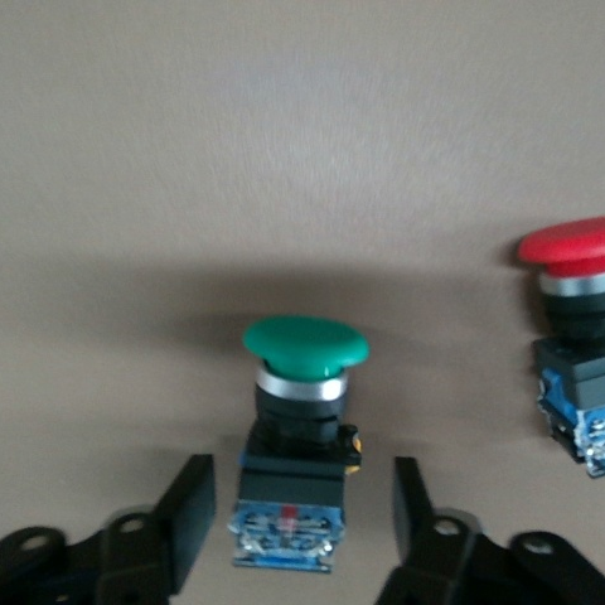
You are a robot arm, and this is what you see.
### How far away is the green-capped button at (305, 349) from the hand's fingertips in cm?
4.7 centimeters

